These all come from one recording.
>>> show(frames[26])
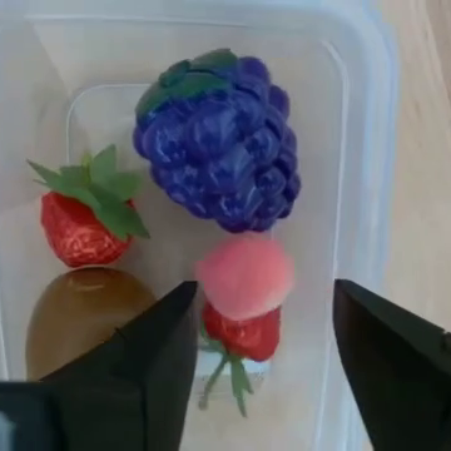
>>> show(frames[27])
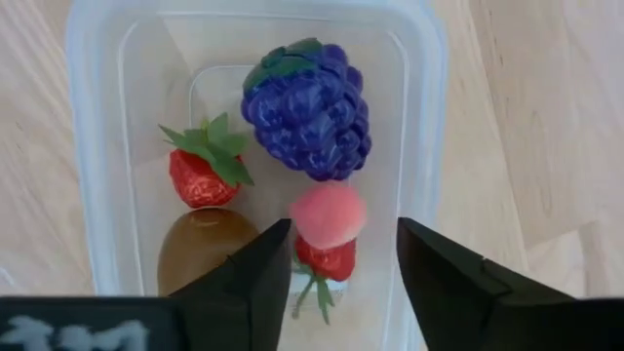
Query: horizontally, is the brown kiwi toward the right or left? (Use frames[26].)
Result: Left
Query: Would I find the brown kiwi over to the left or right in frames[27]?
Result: Left
